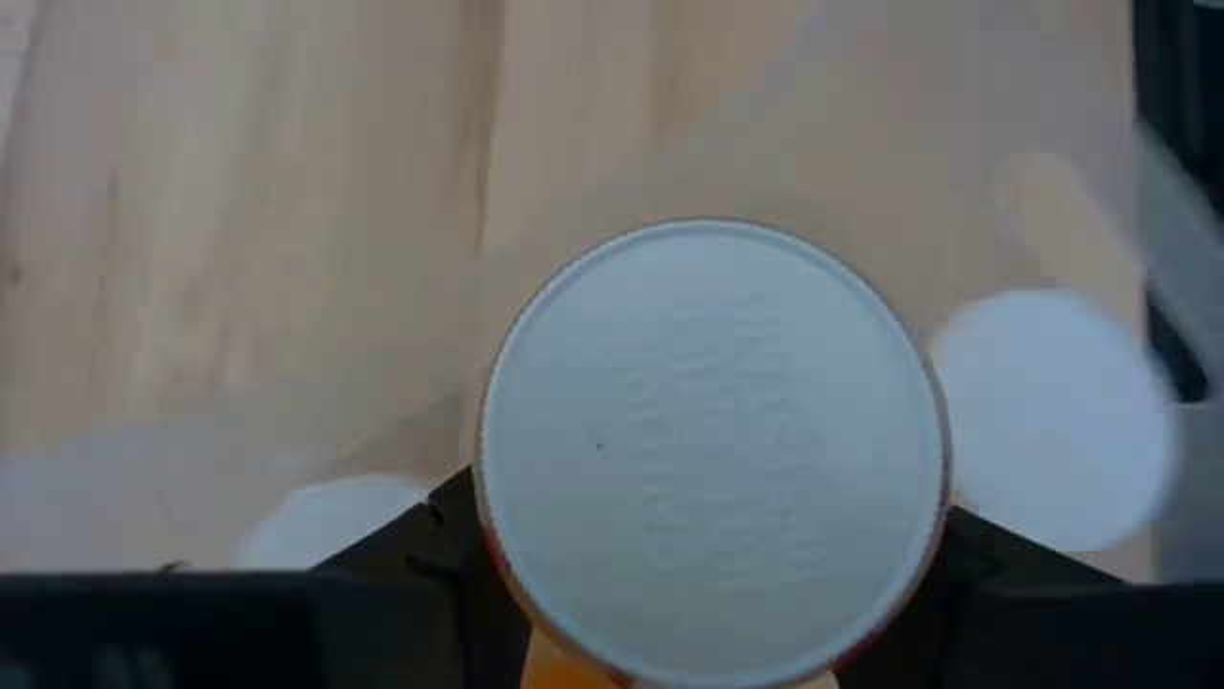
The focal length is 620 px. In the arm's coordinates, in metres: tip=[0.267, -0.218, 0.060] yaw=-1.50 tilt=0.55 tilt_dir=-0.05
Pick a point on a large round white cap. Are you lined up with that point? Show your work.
Large round white cap: at (712, 450)
Going straight down, the gripper lands at: (673, 459)
Error right in the picture ≈ -0.005 m (measured in the arm's xy plane; from this camera angle, the point appears right of the landing spot)
Error up in the picture ≈ -0.001 m
Picture right, in the arm's axes = (cos(yaw), sin(yaw)) = (cos(-1.50), sin(-1.50)) = (0.071, -0.997)
Picture up, in the arm's axes = (-sin(yaw), cos(yaw)) = (0.997, 0.071)
Move = error right × picture right + error up × picture up = -0.005 × (0.071, -0.997) + (-0.001) × (0.997, 0.071) = (-0.001, 0.005) m
Goal = tip + move = (0.267, -0.218) + (-0.001, 0.005) = (0.266, -0.213) m
Length of the move = √((-0.001)² + 0.005²) = 0.005 m
Lined up (within 0.02 m)? 0.005 < 0.02, so yes
